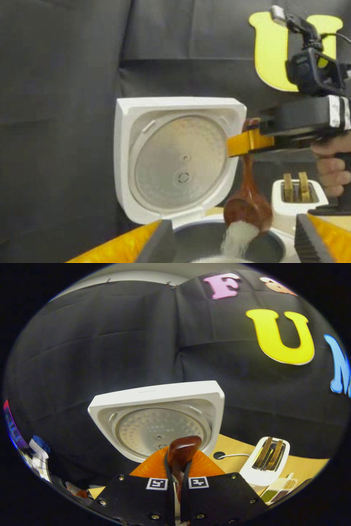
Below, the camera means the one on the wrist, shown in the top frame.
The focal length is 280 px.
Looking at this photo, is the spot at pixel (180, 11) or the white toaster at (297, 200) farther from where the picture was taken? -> The spot at pixel (180, 11).
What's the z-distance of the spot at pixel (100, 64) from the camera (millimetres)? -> Around 958 millimetres.
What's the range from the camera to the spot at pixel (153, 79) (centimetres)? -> Around 103.6 centimetres.
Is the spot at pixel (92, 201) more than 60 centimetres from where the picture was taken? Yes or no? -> Yes.
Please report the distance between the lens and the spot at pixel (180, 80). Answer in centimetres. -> Around 100.7 centimetres.
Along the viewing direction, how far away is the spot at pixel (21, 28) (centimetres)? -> Around 66.3 centimetres.
